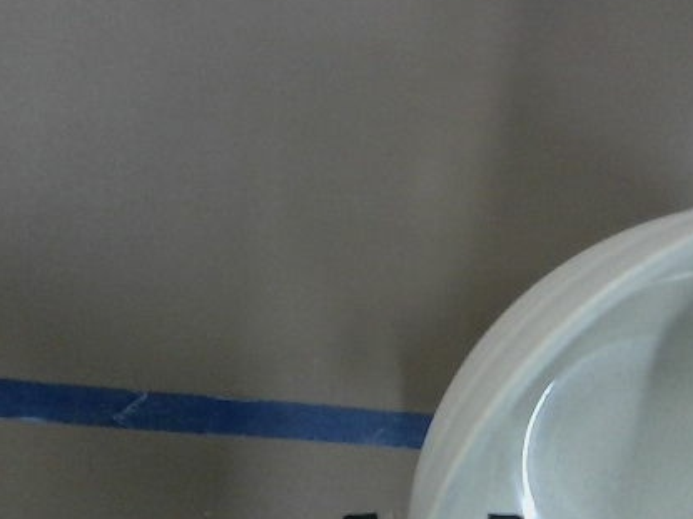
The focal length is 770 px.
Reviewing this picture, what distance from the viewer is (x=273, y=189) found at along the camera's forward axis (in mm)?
180

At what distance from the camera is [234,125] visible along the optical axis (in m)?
0.176

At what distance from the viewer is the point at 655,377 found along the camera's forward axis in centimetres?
18.1

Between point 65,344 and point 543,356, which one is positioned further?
point 65,344

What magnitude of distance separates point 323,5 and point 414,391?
95mm

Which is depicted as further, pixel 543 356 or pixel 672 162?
pixel 672 162

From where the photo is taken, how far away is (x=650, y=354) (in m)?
0.180

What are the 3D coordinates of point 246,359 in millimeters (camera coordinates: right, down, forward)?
(-24, 24, 188)

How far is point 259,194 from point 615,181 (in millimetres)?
86

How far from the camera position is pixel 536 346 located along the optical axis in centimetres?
16.0

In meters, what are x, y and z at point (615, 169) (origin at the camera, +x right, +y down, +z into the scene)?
(0.066, -0.022, 0.188)

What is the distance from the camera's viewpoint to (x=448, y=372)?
195 millimetres

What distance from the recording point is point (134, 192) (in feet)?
0.579

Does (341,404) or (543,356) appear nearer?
(543,356)

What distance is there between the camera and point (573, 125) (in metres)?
0.185

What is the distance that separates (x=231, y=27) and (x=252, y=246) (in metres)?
0.049

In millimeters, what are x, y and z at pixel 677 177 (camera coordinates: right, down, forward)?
(82, -20, 191)

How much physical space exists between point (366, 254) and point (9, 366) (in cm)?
8.7

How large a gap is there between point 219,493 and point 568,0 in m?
0.145

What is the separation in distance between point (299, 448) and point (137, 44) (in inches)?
4.04

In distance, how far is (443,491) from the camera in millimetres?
149
